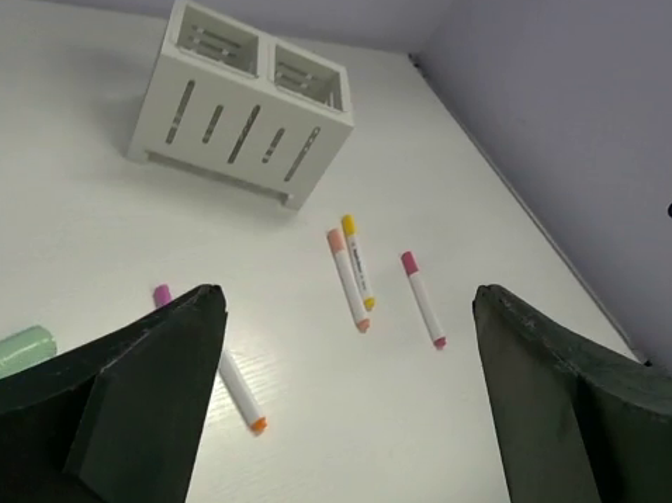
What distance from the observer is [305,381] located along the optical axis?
0.49m

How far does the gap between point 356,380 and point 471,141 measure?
57.8cm

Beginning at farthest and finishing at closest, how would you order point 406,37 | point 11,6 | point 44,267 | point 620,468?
1. point 406,37
2. point 11,6
3. point 44,267
4. point 620,468

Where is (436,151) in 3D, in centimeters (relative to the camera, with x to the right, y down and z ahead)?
(15.9, -15.8, 85.4)

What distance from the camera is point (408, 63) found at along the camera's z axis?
39.46 inches

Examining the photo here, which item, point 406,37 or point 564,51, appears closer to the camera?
point 564,51

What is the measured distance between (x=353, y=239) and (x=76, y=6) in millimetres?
428

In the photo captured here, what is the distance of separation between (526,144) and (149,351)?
90.7cm

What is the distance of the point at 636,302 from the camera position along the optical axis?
820 millimetres

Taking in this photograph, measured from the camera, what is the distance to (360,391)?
1.693 ft

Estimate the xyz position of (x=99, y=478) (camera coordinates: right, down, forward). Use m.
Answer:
(-0.035, 0.034, 0.084)

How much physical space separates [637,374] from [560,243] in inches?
34.60

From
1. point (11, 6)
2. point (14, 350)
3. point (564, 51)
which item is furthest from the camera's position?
point (564, 51)

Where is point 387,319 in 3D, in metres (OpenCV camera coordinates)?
(0.055, 0.072, 0.587)

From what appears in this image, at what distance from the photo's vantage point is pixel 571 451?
79 mm

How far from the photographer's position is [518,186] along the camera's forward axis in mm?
937

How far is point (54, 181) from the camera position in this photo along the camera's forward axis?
49.5 cm

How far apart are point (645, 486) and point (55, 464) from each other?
7.2 centimetres

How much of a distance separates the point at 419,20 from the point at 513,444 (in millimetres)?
984

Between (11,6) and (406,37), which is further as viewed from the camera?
(406,37)

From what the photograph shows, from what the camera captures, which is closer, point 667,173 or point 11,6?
point 11,6

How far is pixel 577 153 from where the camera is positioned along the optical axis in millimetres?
849

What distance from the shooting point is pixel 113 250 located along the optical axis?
1.581 ft
